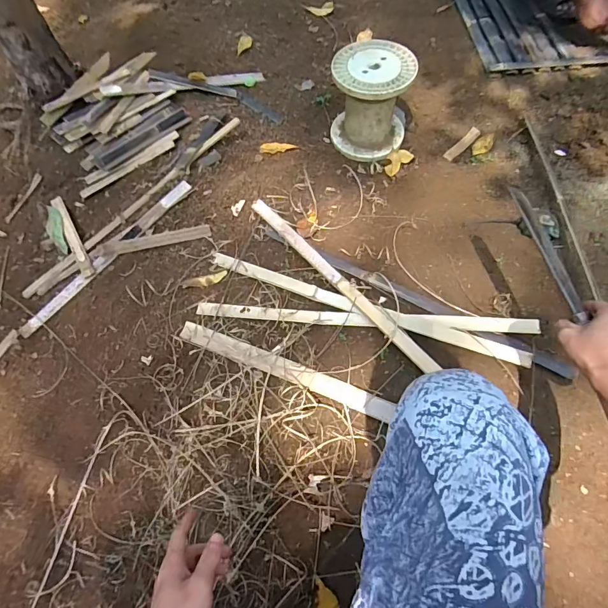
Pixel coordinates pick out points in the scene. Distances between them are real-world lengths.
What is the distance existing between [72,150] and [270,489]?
0.92 m

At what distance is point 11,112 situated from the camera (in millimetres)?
1117

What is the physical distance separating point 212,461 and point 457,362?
0.51 metres

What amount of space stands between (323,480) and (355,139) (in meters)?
0.85

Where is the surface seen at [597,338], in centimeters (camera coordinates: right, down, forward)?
(37.4, 4.3, 50.9)

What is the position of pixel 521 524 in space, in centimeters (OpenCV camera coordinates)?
(17.1, 17.4, 31.6)

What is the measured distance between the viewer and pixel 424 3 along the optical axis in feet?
4.75

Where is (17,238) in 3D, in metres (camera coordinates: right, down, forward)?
(-0.689, -0.159, 0.961)

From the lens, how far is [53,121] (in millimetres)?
996

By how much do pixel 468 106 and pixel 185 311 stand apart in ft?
3.28

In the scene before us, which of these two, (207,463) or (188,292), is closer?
(207,463)

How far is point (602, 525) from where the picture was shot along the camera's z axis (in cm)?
65.5

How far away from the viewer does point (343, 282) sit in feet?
2.77

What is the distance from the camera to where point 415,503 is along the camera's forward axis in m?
0.34

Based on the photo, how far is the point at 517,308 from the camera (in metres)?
0.83

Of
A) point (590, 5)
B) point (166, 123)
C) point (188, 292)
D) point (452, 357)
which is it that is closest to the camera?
point (452, 357)

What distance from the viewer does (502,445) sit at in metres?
0.32

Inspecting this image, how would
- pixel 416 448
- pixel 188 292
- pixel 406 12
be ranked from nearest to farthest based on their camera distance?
pixel 416 448, pixel 188 292, pixel 406 12

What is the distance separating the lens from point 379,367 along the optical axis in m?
0.81

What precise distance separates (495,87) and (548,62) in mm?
204

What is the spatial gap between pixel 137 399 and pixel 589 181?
1195 millimetres

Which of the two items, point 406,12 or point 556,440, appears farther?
point 406,12
